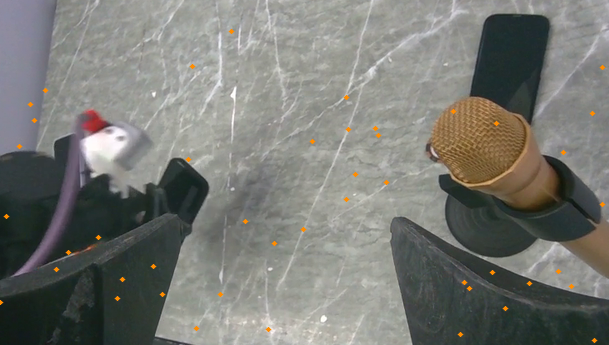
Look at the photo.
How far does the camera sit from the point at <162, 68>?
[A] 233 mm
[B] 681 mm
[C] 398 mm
B
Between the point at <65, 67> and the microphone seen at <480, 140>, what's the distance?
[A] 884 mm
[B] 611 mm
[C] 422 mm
A
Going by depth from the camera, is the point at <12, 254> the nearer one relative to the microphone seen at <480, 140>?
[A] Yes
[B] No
B
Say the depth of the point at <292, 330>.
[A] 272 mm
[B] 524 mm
B
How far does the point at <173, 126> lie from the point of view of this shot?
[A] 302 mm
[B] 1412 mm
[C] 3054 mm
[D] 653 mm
D
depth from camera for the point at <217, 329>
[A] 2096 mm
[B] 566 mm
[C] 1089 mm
B
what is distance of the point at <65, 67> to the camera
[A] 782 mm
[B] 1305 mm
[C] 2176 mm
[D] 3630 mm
A
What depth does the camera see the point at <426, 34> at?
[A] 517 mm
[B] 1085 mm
A
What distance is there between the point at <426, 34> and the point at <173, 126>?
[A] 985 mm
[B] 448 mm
B
